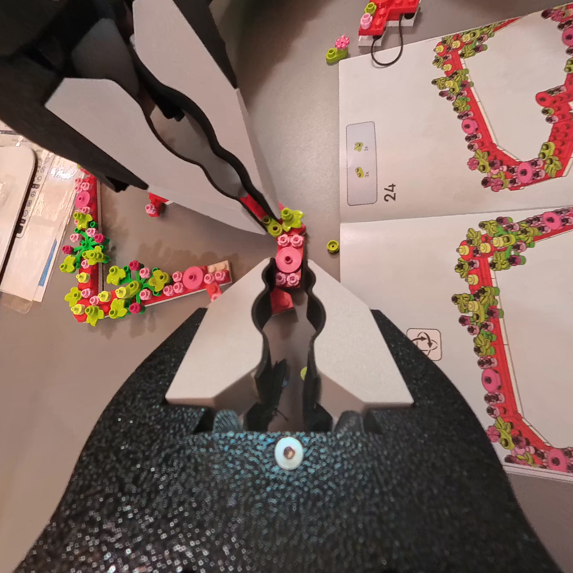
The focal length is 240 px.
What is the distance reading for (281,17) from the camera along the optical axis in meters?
0.20

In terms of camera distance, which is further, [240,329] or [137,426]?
[240,329]

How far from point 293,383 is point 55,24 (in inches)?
7.19

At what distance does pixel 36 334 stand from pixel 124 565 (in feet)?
0.83

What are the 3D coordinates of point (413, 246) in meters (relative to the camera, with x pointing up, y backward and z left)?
(0.023, -0.138, -0.073)

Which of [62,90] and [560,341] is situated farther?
[560,341]

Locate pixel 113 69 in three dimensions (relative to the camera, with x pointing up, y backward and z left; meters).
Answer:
(0.098, -0.109, 0.079)

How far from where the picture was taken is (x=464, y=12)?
0.16 m

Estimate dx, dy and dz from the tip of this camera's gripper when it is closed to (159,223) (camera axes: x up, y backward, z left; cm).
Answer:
(3.6, -4.1, 10.2)

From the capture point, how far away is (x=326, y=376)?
6.9 cm

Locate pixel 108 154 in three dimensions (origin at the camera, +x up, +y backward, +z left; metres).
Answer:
(0.055, -0.101, 0.075)

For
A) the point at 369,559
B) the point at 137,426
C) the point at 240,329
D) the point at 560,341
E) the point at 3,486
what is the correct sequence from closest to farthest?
the point at 369,559 → the point at 137,426 → the point at 240,329 → the point at 560,341 → the point at 3,486

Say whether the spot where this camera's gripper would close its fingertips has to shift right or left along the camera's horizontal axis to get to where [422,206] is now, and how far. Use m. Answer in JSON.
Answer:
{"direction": "right", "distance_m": 0.079}

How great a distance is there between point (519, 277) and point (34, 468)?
1.132 feet

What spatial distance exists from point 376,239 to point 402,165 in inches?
1.81

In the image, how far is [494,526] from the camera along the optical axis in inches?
1.62

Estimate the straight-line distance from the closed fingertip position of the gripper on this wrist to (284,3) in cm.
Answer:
22.3

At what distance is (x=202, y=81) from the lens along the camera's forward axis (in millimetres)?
105

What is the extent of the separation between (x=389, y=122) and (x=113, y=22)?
146 mm

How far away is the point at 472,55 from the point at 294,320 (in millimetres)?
199

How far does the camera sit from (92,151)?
9.9cm

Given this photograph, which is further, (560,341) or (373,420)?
(560,341)

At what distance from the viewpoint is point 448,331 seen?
0.13m

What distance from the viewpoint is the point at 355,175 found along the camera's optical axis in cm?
14.8

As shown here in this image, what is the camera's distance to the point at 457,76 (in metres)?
0.15

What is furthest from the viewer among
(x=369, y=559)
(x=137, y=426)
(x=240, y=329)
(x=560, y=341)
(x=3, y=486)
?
(x=3, y=486)

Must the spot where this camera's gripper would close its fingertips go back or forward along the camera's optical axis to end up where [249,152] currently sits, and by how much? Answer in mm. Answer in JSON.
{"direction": "back", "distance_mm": 31}
